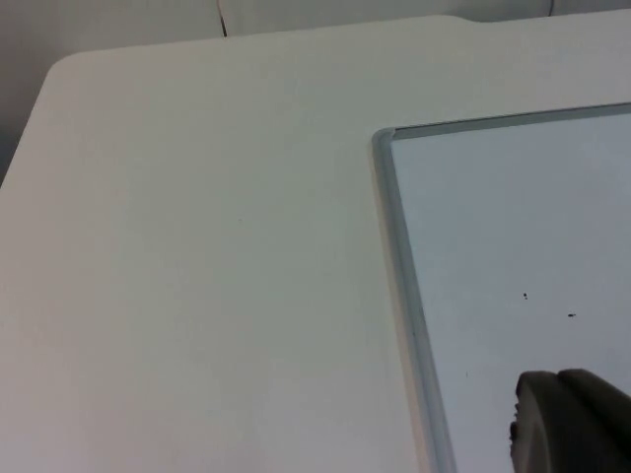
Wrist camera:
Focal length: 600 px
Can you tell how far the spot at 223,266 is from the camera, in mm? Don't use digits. Five hundred millimetres
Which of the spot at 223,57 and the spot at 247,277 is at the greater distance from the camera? The spot at 223,57
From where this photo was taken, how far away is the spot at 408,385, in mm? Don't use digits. Four hundred eighteen millimetres
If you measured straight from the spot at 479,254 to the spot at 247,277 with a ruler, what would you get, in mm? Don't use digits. One hundred eighty-eight millimetres
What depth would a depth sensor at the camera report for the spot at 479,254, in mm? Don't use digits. Four hundred eighty-nine millimetres
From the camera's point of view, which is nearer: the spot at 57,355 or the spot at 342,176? The spot at 57,355
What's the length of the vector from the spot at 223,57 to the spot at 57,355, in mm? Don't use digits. Four hundred seven millimetres
